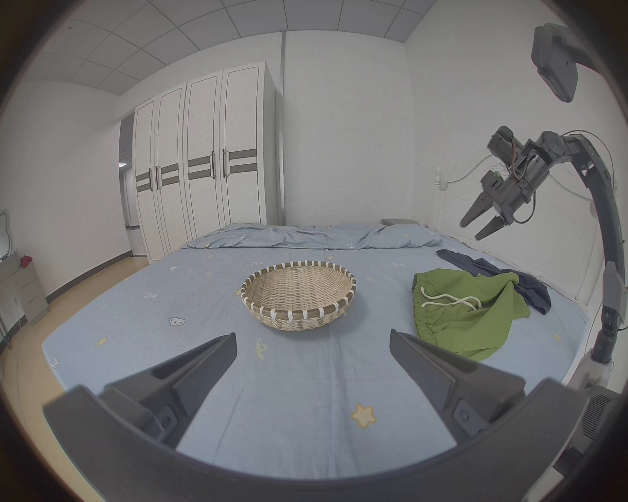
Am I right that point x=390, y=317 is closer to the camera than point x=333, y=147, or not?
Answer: Yes.
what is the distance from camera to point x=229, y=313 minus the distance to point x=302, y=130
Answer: -47.1 inches.
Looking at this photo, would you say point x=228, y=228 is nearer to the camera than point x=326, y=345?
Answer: No.
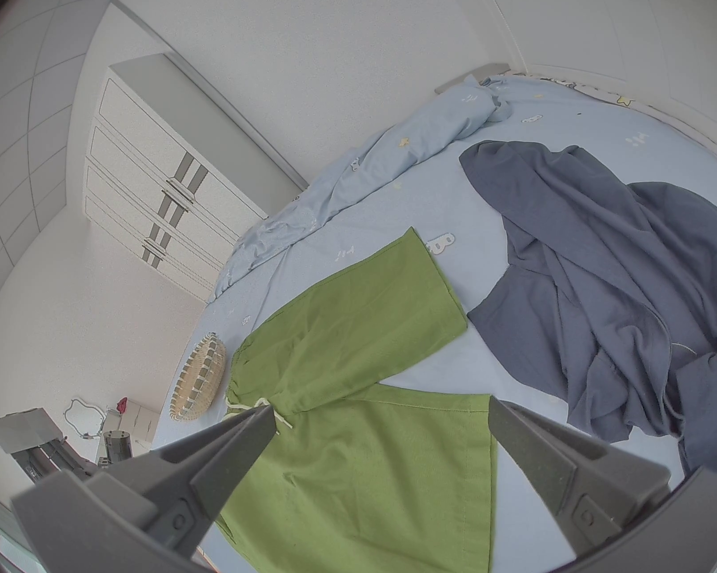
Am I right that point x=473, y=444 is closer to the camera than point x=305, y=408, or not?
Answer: Yes.
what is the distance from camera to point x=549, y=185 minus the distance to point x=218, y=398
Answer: -10.5 inches.
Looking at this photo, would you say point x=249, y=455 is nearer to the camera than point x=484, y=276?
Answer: Yes.
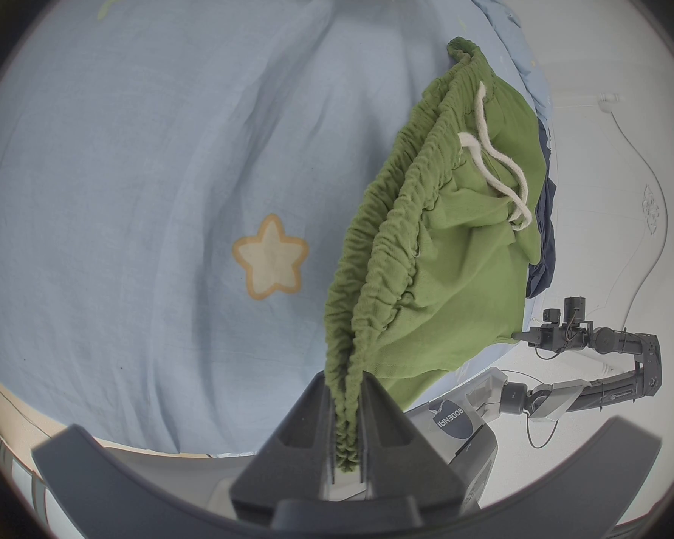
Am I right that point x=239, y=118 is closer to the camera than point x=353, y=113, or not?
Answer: Yes.
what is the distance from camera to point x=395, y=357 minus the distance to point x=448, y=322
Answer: -0.8 inches.
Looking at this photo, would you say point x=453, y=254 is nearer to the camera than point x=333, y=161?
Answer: No.
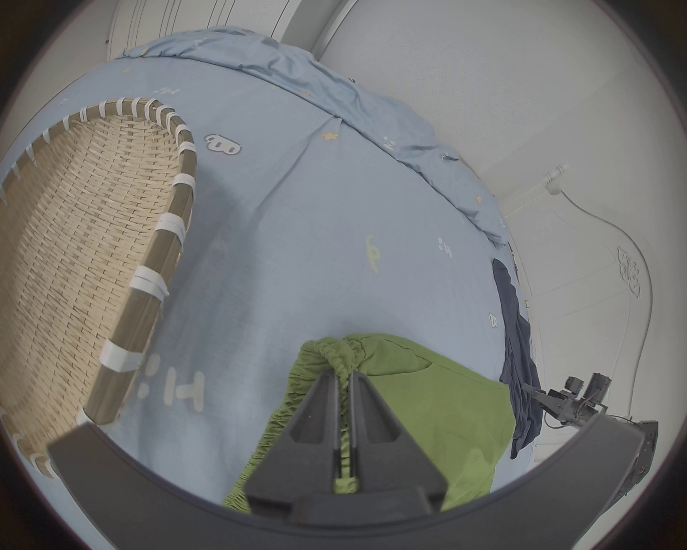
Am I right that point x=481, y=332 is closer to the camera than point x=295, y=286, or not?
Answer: No.
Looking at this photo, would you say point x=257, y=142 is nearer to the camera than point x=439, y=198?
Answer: Yes.
